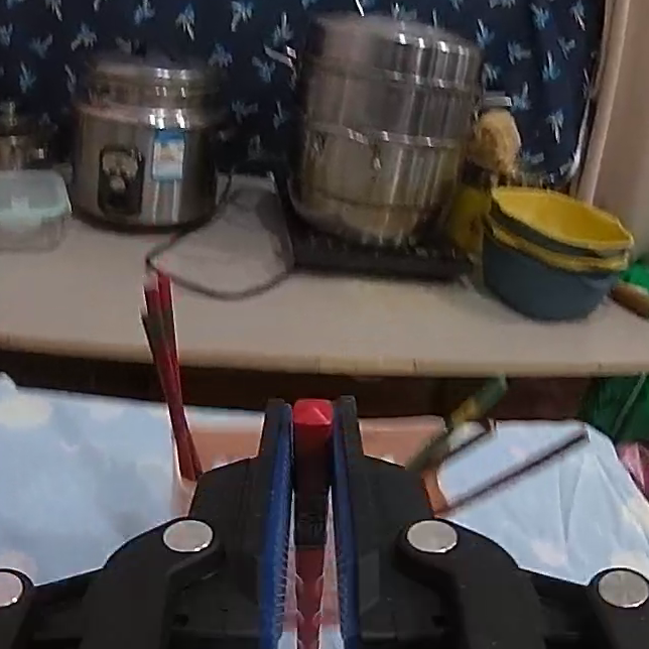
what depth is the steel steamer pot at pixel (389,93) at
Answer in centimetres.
81.4 centimetres, roughly.
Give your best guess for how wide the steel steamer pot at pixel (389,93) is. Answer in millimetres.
roughly 246 millimetres
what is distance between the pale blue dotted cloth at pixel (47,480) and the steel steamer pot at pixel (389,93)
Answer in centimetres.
My estimate is 62.9 centimetres.
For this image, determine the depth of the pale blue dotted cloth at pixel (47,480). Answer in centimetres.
The camera is 46.3 centimetres from the pale blue dotted cloth at pixel (47,480).
